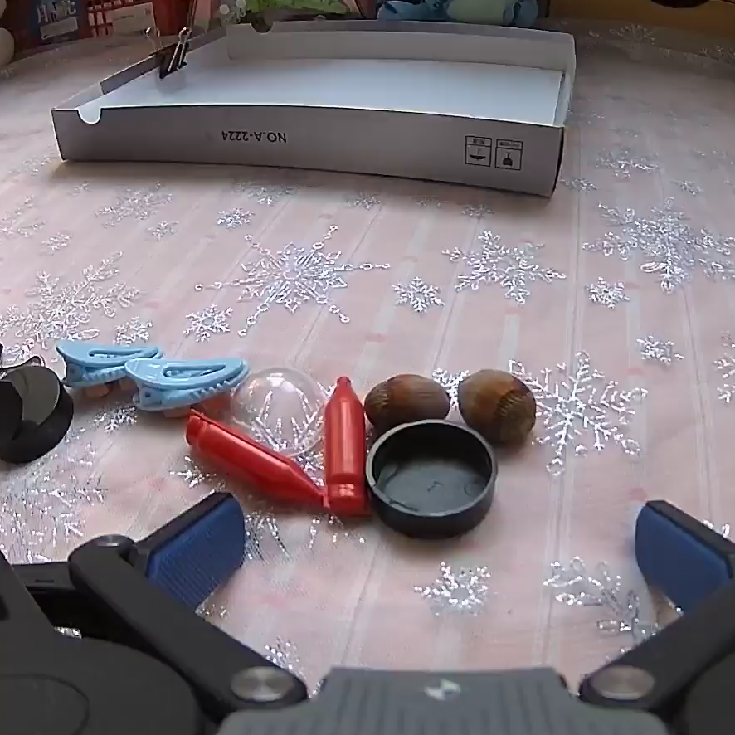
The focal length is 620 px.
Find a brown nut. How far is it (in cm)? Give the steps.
Location: (495, 403)
Edges: (463, 381), (531, 429)
Apparent span = sqrt((531 - 463)**2 + (429 - 381)**2) = 83 px
Actual span ~ 2.3 cm
Depth = focal length * actual span / apparent span = 620 * 2.3 / 83 = 17.2 cm
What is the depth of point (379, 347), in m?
0.204
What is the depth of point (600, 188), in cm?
29.4
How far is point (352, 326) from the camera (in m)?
0.211
